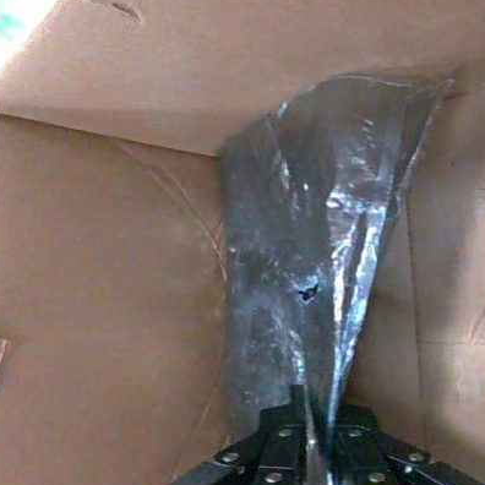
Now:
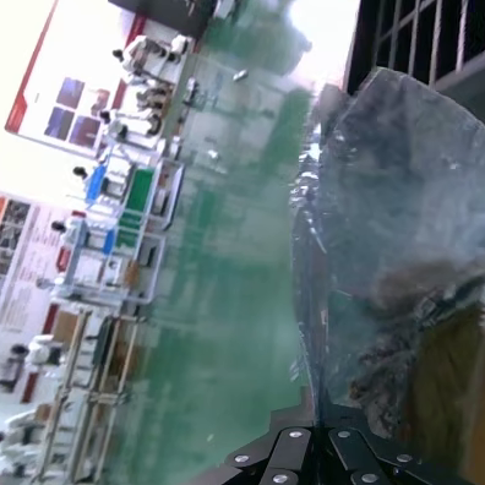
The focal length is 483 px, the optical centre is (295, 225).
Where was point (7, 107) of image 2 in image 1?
out of view
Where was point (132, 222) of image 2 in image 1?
out of view
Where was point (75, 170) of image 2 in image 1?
out of view
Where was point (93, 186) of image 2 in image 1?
out of view
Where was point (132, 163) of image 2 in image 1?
out of view
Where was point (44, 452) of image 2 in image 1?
out of view
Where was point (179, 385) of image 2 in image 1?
out of view
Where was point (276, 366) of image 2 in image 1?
hidden
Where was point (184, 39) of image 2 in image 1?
out of view
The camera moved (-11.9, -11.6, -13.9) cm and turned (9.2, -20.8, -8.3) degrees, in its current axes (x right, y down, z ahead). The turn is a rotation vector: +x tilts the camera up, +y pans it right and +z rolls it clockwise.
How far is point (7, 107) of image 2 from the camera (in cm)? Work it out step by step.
Match in image 1: out of view, so can't triangulate
Depth by eye ≈ 666.9 cm
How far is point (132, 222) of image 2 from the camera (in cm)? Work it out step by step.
Match in image 1: out of view, so can't triangulate
Depth by eye ≈ 623.0 cm
